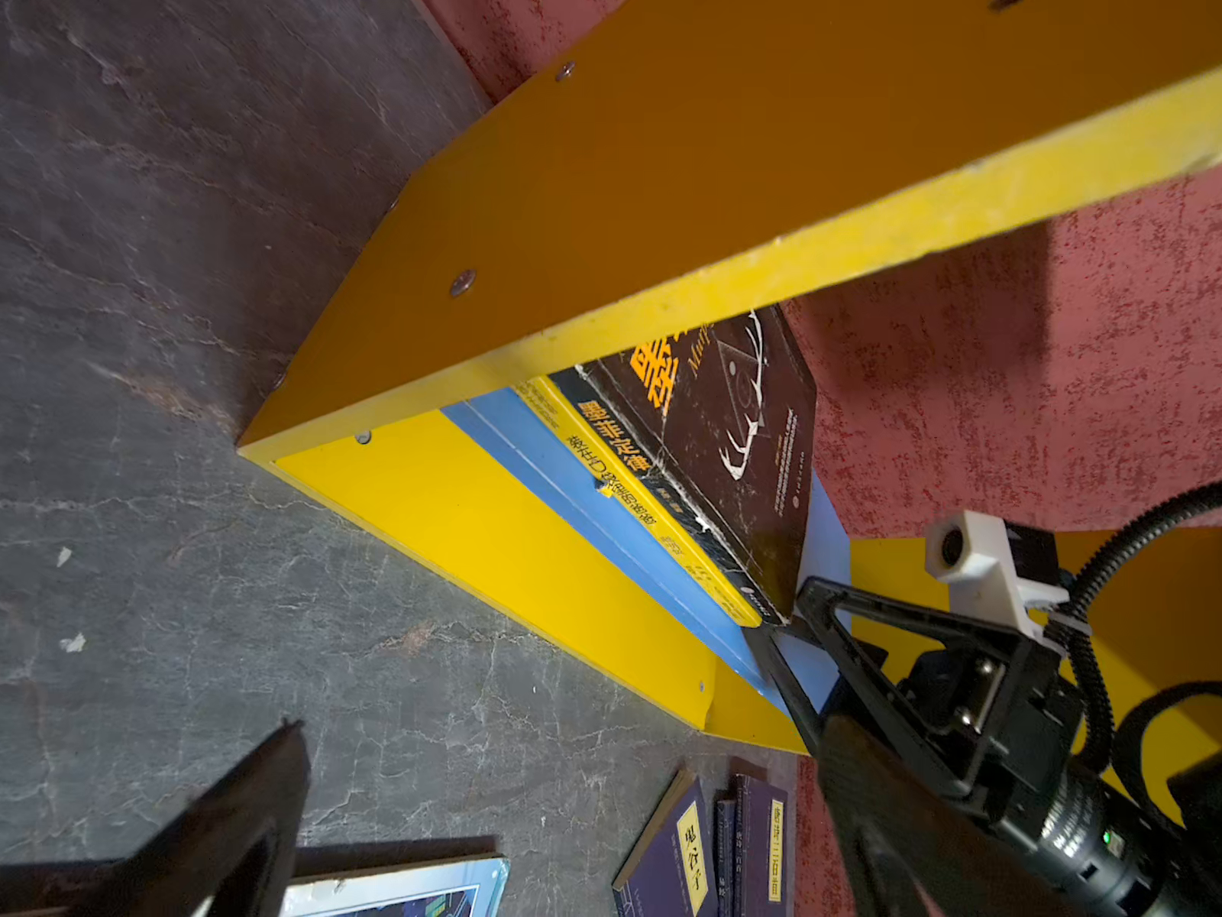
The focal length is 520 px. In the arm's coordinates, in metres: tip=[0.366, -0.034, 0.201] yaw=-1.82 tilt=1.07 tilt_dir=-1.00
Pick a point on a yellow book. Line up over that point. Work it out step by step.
Yellow book: pixel (638, 492)
Going straight down, the gripper lands at: (191, 665)
Error right in the image ≈ 0.100 m
Error up in the image ≈ 0.063 m
Image right, in the arm's axes = (cos(yaw), sin(yaw)) = (cos(-1.82), sin(-1.82)) = (-0.247, -0.969)
Image up, in the arm's axes = (-sin(yaw), cos(yaw)) = (0.969, -0.247)
Move = error right * image right + error up * image up = 0.100 * (-0.247, -0.969) + 0.063 * (0.969, -0.247) = (0.036, -0.112) m
New position = tip + move = (0.366, -0.034) + (0.036, -0.112) = (0.402, -0.146) m
Distance to move = sqrt(0.036^2 + (-0.112)^2) = 0.118 m
Lined up before moving (within 0.02 m)? 0.118 >= 0.02, so no
